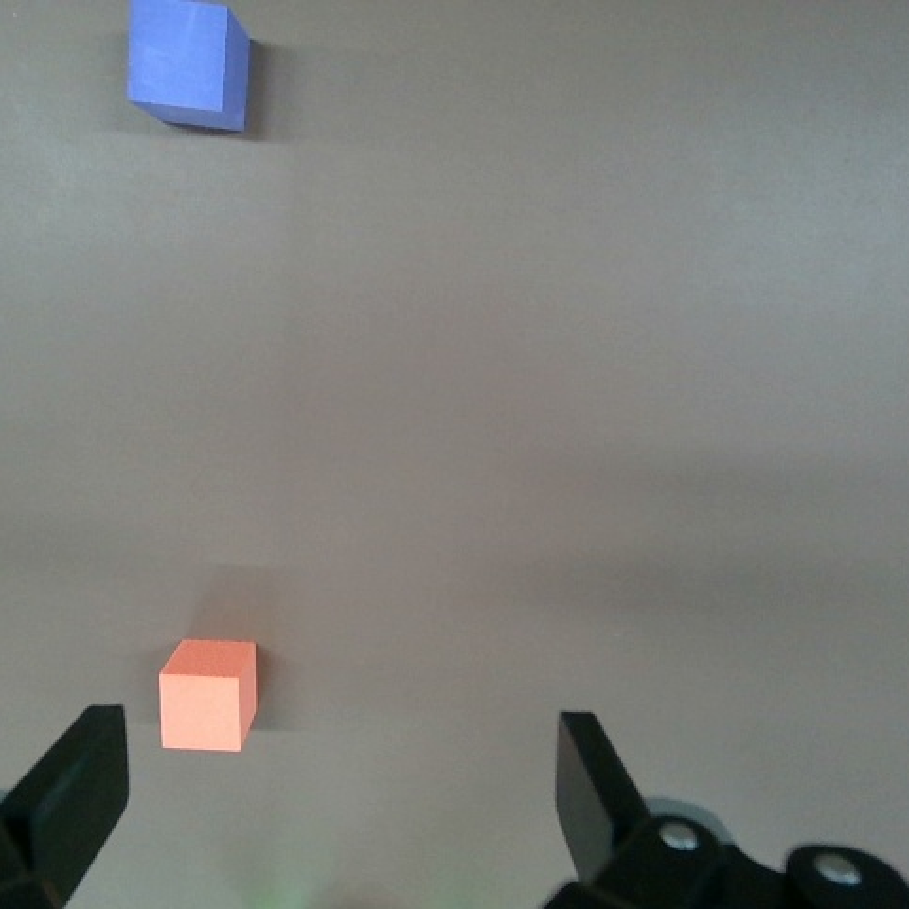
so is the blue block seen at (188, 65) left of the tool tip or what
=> yes
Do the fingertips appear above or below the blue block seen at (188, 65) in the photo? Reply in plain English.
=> In the photo, the fingertips are below the blue block seen at (188, 65).
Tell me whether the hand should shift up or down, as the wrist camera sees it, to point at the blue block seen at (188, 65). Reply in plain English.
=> Shift up.
